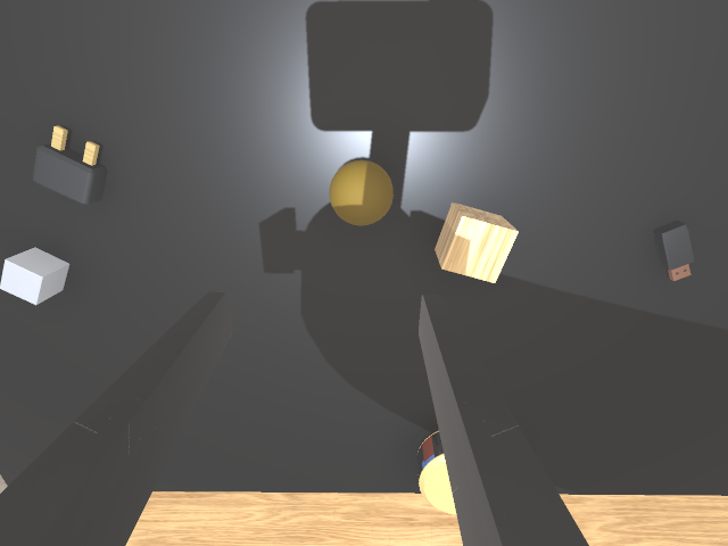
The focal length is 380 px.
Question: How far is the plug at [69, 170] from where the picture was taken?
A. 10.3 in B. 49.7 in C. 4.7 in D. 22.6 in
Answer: A.

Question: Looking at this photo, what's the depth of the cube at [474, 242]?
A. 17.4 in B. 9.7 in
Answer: B.

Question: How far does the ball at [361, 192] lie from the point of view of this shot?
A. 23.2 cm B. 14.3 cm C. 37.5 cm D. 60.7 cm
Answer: A.

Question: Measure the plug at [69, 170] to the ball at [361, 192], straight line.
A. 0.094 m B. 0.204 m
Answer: B.

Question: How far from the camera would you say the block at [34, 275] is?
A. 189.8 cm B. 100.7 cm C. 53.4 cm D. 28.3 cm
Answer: D.

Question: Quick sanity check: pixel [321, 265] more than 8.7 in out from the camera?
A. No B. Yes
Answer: B.

